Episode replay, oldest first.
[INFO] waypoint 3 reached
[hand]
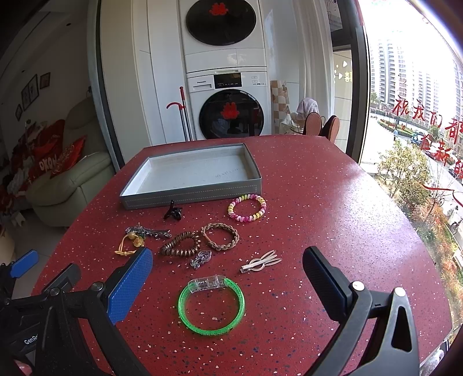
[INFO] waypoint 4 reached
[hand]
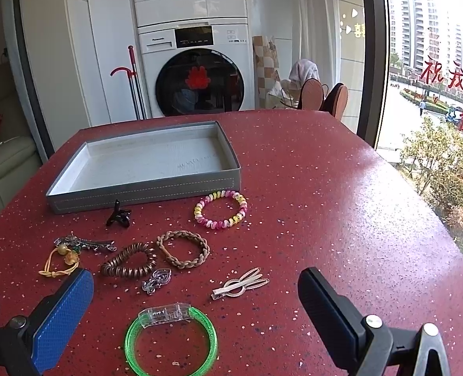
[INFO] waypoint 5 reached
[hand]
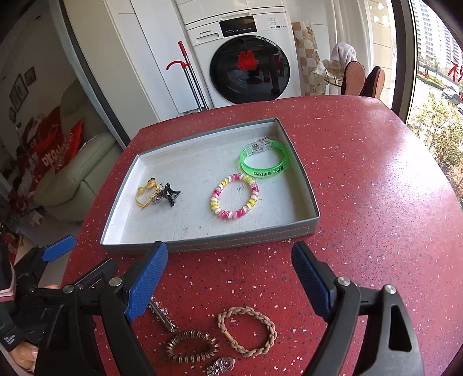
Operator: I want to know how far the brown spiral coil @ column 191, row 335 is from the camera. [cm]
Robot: 13.1 cm
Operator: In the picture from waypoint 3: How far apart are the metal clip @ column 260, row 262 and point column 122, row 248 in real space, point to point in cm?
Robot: 22.6 cm
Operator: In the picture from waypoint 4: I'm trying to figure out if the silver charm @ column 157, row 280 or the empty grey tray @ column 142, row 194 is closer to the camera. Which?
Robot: the silver charm
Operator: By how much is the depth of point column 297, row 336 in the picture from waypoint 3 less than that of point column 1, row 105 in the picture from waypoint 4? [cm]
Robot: 84.3 cm
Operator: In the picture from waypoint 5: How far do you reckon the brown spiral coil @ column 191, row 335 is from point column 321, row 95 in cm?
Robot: 56.3 cm
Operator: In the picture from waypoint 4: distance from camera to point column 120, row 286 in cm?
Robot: 21.3 cm
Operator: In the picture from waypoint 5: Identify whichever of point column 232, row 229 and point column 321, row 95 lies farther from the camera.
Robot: point column 321, row 95
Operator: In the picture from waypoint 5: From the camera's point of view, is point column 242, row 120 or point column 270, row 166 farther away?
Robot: point column 242, row 120
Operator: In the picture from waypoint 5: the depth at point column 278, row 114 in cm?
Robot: 38.7 cm
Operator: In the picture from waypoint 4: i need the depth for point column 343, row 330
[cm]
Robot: 6.7 cm
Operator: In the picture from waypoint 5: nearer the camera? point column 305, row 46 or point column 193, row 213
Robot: point column 193, row 213
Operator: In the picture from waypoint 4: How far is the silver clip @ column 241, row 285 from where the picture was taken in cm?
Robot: 21.6 cm
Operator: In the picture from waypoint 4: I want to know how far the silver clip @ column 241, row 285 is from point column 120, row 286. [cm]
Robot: 12.1 cm
